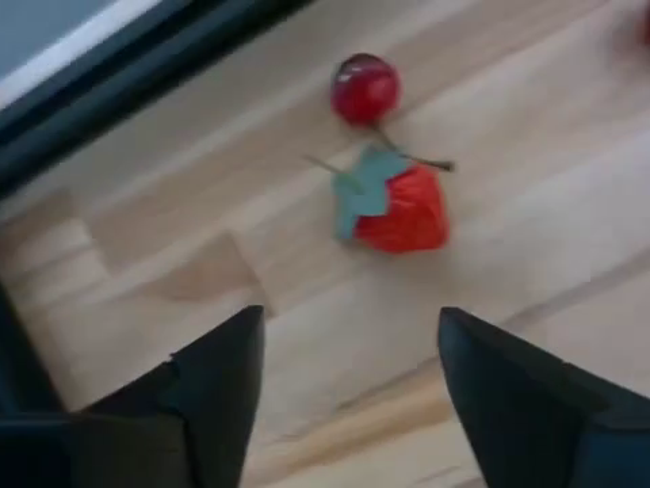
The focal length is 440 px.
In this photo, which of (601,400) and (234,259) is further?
(234,259)

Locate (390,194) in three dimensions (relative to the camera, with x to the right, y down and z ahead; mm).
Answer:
(19, -15, 132)

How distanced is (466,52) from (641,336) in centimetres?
11.7

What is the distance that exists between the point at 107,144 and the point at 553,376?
0.576ft

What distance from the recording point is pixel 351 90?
146mm

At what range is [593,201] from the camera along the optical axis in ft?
0.51

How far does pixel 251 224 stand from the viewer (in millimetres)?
171

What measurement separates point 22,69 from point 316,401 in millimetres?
176

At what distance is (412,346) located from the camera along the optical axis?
0.17 m

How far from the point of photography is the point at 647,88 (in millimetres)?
151

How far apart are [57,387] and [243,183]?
0.12 metres

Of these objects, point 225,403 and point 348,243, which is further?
point 348,243

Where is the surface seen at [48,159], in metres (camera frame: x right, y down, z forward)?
(-0.115, -0.035, 0.177)

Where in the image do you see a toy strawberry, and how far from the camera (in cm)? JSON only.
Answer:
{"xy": [406, 208], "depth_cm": 13.3}

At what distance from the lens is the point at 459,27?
157 mm

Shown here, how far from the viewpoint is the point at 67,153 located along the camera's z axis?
7.04 inches

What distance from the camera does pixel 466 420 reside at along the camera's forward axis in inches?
3.37
